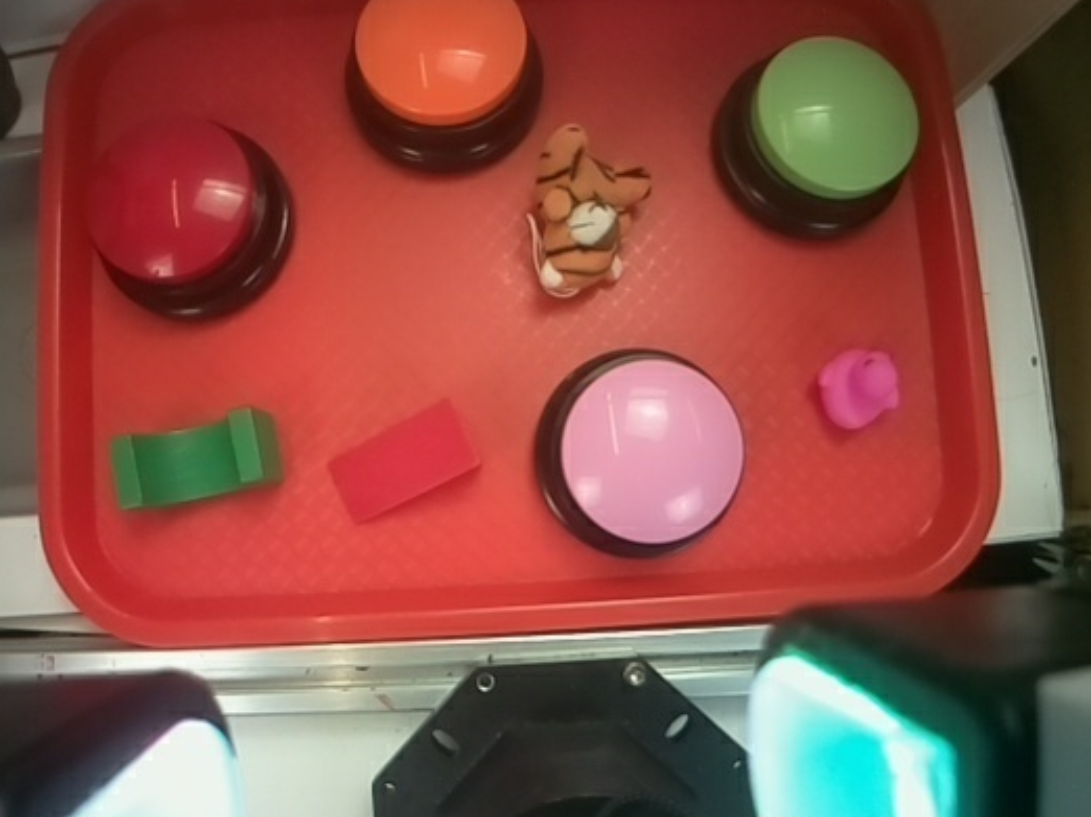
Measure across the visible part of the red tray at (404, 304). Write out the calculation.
Physical size: about 39.8 cm
Edges: (42, 309), (976, 279)
Apparent size = sqrt((976 - 42)^2 + (309 - 279)^2) = 934 px
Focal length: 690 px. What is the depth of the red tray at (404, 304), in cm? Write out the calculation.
Depth = focal length * physical size / apparent size = 690 * 39.8 / 934 = 29.4 cm
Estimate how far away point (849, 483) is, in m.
0.292
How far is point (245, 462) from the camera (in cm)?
26.2
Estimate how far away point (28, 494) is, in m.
0.293
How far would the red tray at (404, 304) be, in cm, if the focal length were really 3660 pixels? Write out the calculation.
Depth = focal length * physical size / apparent size = 3660 * 39.8 / 934 = 156.0 cm
